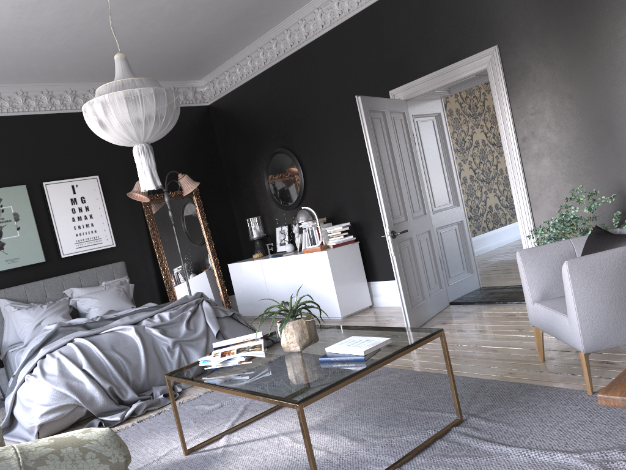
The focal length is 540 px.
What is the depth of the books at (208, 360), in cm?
339.7
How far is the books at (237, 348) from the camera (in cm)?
334.7
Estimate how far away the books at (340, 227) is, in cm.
700.4
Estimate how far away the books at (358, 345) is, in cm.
299.3
